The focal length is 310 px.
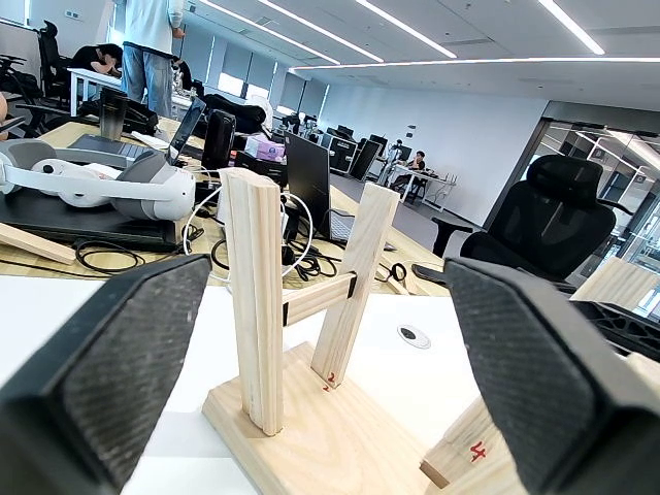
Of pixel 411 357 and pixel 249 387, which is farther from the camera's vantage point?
pixel 411 357

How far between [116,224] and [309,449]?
0.466 metres

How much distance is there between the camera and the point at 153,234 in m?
0.521

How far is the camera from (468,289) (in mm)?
82

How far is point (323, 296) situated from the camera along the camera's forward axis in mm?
244

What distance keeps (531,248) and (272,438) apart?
1526 mm

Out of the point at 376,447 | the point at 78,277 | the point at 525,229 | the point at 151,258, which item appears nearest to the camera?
the point at 376,447

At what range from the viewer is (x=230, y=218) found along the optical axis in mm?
173

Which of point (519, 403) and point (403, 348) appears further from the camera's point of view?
point (403, 348)

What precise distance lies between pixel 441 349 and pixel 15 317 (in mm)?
560

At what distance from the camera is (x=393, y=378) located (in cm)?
42.1

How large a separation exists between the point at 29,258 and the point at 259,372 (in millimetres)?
398

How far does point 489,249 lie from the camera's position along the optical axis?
62.39 inches

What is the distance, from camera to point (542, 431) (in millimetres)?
56

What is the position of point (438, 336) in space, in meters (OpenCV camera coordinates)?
(0.200, 0.148, 0.563)

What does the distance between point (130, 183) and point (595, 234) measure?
58.22 inches

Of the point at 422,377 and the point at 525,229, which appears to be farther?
the point at 525,229

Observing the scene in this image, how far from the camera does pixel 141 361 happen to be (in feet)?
0.215

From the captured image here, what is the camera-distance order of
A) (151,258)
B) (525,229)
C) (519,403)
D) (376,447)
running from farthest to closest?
1. (525,229)
2. (151,258)
3. (376,447)
4. (519,403)

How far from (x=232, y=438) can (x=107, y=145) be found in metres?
1.080

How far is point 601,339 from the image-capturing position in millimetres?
53

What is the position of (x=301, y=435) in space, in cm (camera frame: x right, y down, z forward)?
(-2.2, 15.3, 26.5)

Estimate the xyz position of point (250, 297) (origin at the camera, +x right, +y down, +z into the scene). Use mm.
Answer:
(-46, 25, 185)
